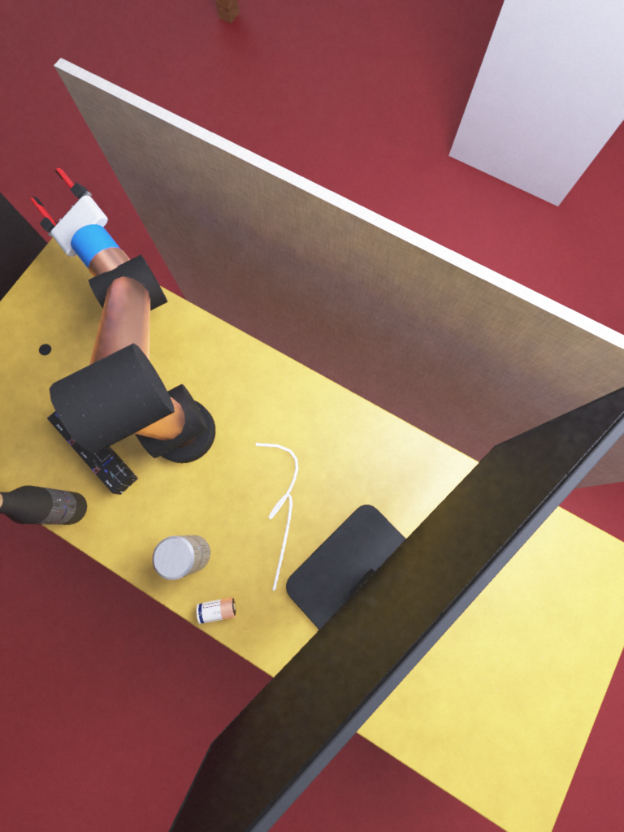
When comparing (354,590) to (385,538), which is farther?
(385,538)

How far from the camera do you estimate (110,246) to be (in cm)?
80.7

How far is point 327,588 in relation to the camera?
2.635ft

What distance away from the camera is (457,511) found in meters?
0.57

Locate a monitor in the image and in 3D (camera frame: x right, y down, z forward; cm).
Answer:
[386,616], at (7.3, 19.7, 44.8)

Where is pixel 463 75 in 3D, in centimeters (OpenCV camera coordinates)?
(64.3, -144.2, 193.3)

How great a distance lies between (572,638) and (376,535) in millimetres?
377

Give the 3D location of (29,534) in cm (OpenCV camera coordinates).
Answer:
(-92.5, 38.7, 149.3)

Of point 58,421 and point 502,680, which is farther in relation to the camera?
point 58,421

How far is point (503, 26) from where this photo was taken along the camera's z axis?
53.12 inches

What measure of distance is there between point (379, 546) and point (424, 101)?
75.50 inches

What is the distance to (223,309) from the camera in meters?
1.53

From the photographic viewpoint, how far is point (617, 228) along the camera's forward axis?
1.75m

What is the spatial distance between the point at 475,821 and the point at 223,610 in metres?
1.15

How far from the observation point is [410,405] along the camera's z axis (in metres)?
1.38

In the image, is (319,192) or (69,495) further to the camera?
(69,495)

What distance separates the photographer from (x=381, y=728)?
760 mm

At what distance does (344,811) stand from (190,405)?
1.31 meters

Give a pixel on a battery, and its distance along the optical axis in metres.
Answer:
(216, 610), 0.774 metres
